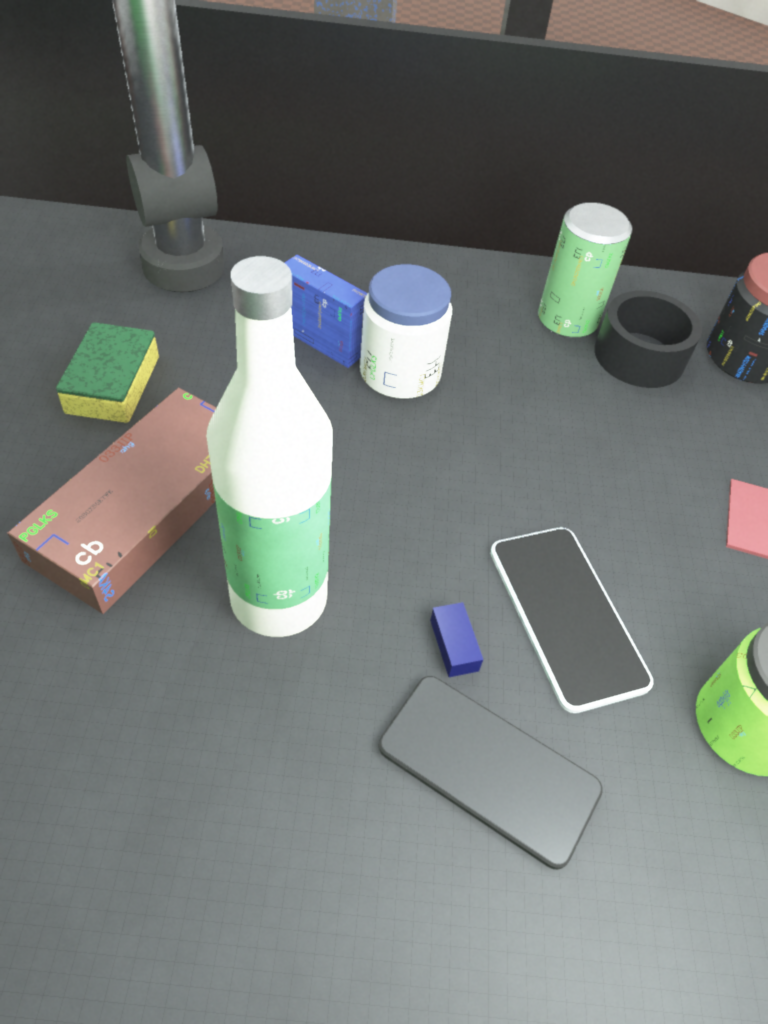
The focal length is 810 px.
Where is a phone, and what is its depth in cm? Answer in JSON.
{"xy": [570, 620], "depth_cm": 63.7}
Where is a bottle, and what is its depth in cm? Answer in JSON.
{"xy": [271, 464], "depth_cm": 46.7}
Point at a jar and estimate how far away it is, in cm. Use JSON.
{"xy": [405, 330], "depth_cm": 71.7}
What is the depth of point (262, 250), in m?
0.92
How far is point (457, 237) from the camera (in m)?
1.19
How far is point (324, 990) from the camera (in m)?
0.48
